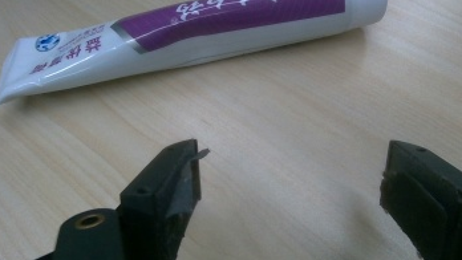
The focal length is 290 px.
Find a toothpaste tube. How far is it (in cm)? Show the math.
Pixel: (225, 25)
Opposite edges: (180, 4), (193, 64)
Apparent span = √((193 - 180)² + (64 - 4)²) = 61 px
Actual span ≈ 2.9 cm
Distance from the camera = focal length × actual span / apparent span = 290 × 2.9 / 61 = 13.8 cm
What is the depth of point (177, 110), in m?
0.15
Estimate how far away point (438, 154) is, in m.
0.14
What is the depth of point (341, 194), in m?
0.13
